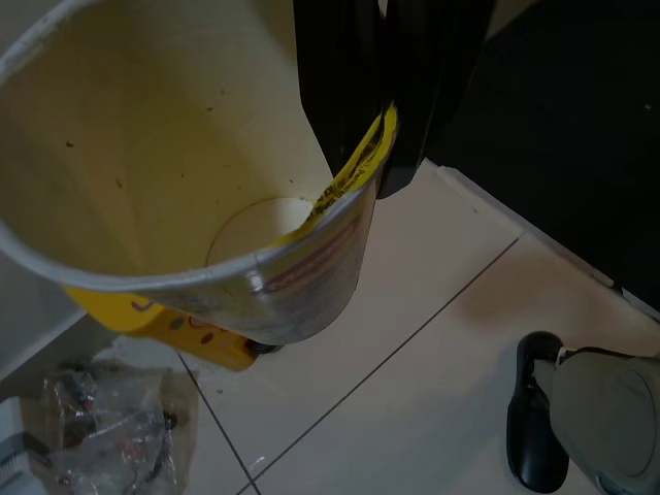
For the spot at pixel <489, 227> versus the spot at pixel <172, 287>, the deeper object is the spot at pixel <489, 227>.
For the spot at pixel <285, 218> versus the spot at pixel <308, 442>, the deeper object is the spot at pixel <308, 442>.
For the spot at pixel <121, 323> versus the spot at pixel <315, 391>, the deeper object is the spot at pixel <315, 391>.
